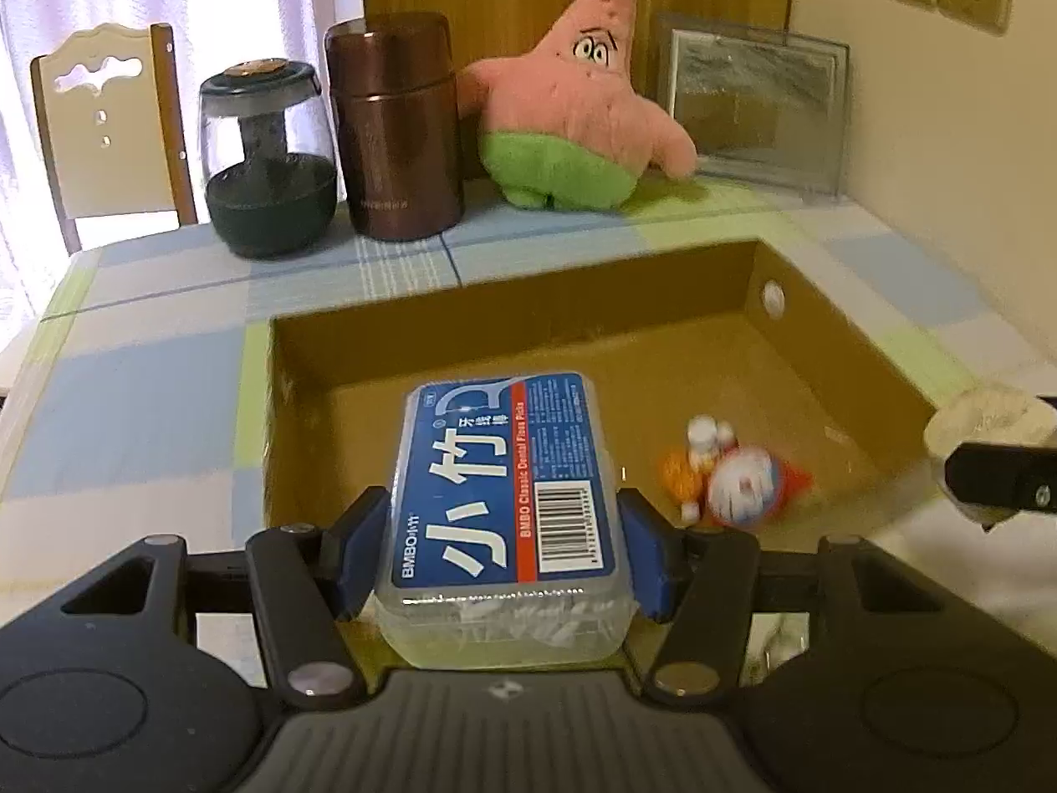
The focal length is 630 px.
1. Which direction, left or right in the image, do you nudge the brown metal flask to move it nearer the plush?
[A] right
[B] left
A
2. After a horizontal mirror of the image, is the plush found to the left or right of the brown metal flask?
[A] left
[B] right
A
